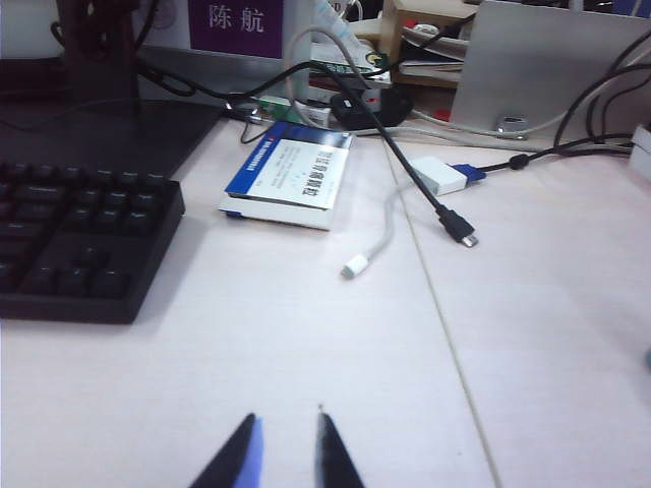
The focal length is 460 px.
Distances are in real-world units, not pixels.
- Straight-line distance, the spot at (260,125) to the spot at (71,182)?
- 27.4 cm.
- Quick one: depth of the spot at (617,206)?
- 50.0 cm.
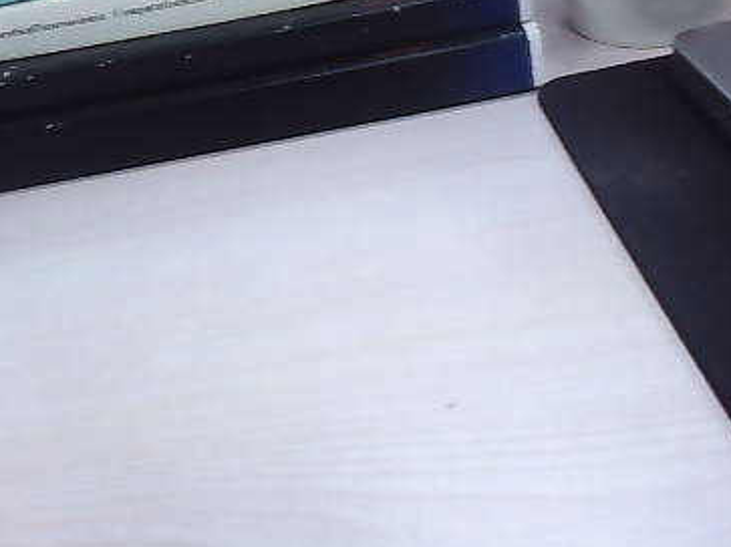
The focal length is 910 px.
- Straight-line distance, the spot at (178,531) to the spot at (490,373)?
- 10.3 cm.
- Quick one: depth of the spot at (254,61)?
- 39.7 cm.
